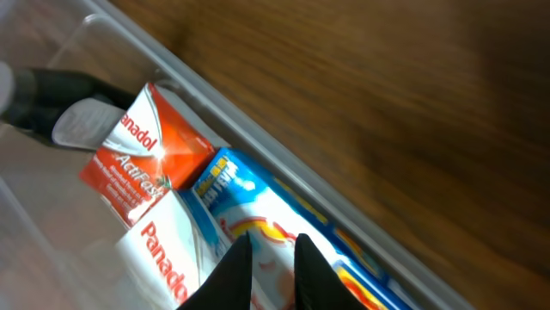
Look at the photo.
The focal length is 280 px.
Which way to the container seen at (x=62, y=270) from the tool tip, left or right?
From what I can see, left.
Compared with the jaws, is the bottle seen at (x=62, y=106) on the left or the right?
Left!
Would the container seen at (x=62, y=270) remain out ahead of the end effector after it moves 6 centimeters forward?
Yes.
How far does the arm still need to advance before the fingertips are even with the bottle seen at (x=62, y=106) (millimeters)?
89 millimeters in the pointing direction.
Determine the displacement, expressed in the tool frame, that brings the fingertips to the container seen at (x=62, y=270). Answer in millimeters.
Move the gripper 176 millimeters left, 114 millimeters down and 96 millimeters forward.
